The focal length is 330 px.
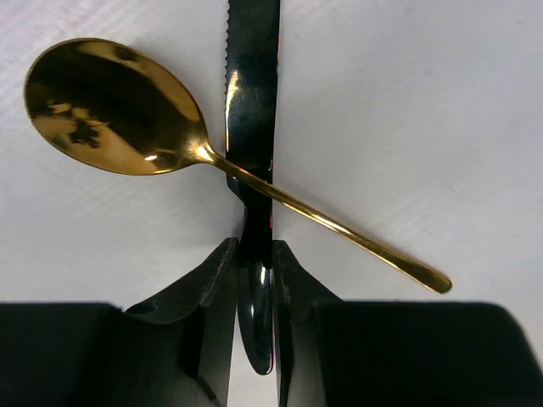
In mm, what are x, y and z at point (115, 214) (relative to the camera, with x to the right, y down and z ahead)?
(-63, 2, 136)

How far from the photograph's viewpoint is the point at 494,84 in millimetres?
137

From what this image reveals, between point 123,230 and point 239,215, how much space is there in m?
0.05

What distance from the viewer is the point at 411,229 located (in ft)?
0.54

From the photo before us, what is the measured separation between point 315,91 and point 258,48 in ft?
0.09

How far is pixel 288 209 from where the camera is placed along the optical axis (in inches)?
5.80

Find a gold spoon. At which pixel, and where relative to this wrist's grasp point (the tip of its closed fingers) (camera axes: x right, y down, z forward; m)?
(120, 105), offset (-0.043, -0.051, -0.042)

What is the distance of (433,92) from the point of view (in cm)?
13.5

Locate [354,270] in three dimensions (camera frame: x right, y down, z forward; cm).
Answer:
(4.4, 3.1, 16.8)

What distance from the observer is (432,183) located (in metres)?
0.15

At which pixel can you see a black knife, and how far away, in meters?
(252, 102), 0.122 meters

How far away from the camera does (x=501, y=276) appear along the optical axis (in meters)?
0.19

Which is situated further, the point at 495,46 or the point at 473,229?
the point at 473,229

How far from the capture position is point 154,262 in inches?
5.83

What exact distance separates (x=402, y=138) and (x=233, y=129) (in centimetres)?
7.2

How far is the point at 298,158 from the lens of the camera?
0.14 meters

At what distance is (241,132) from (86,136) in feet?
0.17

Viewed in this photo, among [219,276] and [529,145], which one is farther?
[529,145]

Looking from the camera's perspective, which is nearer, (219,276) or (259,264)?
(219,276)
